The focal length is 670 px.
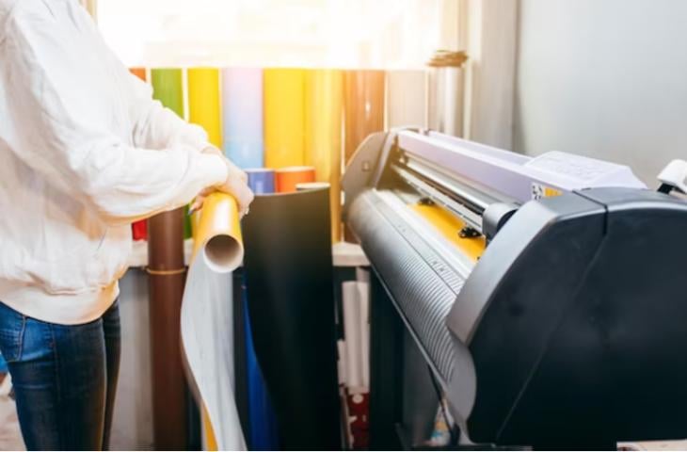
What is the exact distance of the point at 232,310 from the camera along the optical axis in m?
2.45

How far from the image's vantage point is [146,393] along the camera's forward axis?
2.56m

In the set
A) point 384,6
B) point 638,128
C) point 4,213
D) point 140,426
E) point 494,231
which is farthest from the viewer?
point 384,6

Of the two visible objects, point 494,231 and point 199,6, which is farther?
point 199,6

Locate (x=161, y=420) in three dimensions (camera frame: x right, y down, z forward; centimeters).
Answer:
(-65, 70, 240)

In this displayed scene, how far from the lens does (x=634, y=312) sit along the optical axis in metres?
0.82

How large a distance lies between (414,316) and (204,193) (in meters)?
0.45

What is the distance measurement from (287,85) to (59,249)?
1350 mm

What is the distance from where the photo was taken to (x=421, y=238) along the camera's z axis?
55.9 inches

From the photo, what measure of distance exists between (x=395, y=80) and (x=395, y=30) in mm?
642

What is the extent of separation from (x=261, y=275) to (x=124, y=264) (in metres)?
0.77

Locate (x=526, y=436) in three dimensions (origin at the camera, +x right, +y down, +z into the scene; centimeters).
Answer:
(23, 26, 84)

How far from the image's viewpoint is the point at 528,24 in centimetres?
211

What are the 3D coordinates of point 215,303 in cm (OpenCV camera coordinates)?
(-27, 16, 142)

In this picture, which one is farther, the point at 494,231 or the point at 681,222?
the point at 494,231

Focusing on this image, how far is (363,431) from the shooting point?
2436mm

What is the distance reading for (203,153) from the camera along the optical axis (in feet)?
4.12

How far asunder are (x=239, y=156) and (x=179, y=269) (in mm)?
465

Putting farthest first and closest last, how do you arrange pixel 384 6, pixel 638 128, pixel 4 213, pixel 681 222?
1. pixel 384 6
2. pixel 638 128
3. pixel 4 213
4. pixel 681 222

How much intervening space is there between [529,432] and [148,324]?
6.37ft

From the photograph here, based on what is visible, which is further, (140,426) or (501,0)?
(140,426)

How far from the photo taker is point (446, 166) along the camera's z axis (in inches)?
60.3

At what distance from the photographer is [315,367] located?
2123mm
